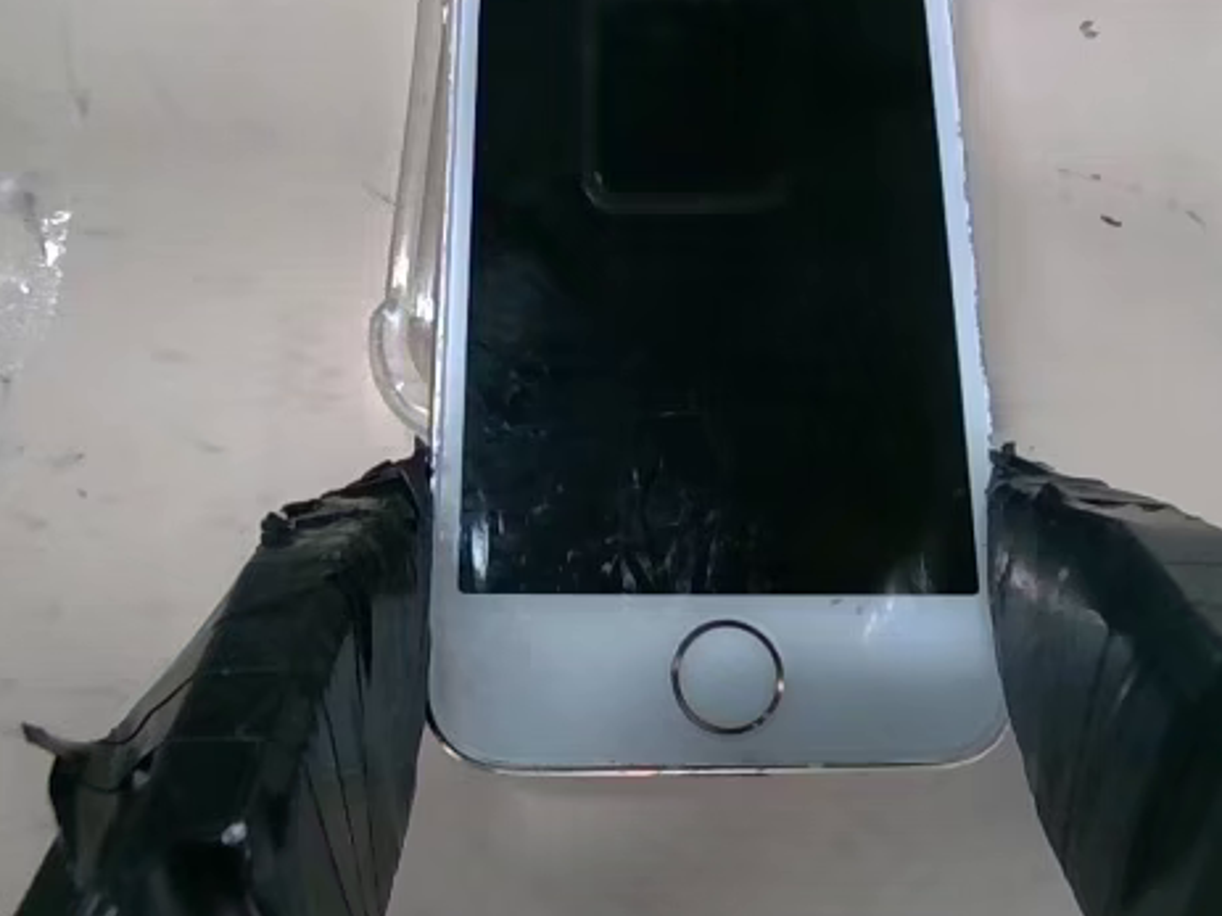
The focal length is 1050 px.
Q: Width of the home button located at (729, 674) please. I need it in cm. Just the number.
A: 1.0
